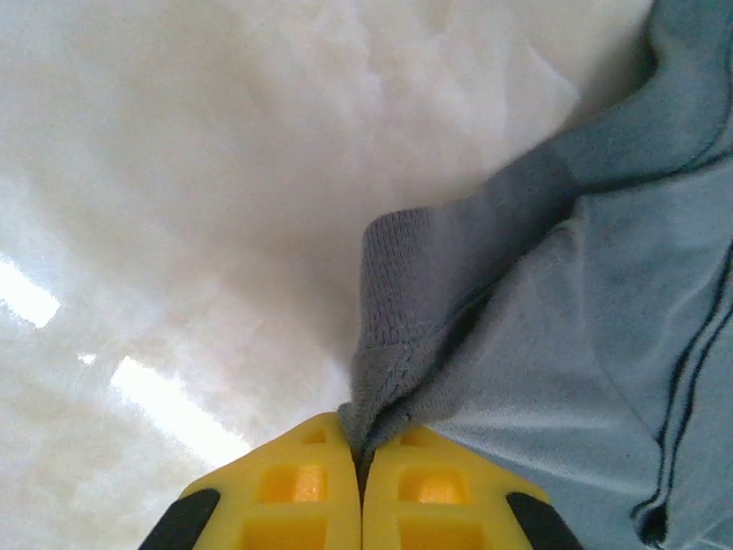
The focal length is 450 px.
point (607, 101) range from camera = 129 mm
point (711, 347) distance from viewpoint = 166 mm
point (459, 203) camera depth = 124 mm
3D distance between point (531, 103) and point (459, 203) = 33 mm
measured depth of point (214, 455) = 130 mm
point (531, 103) camera distance = 122 mm
